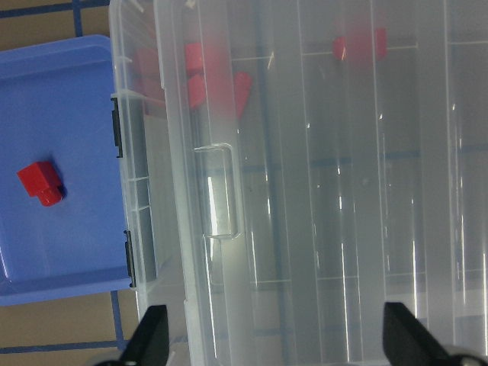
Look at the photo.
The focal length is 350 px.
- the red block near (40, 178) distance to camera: 460 mm.
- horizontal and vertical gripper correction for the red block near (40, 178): Left 283 mm / up 31 mm.
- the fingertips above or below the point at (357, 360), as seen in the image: Above.
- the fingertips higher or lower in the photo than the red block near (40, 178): Lower.
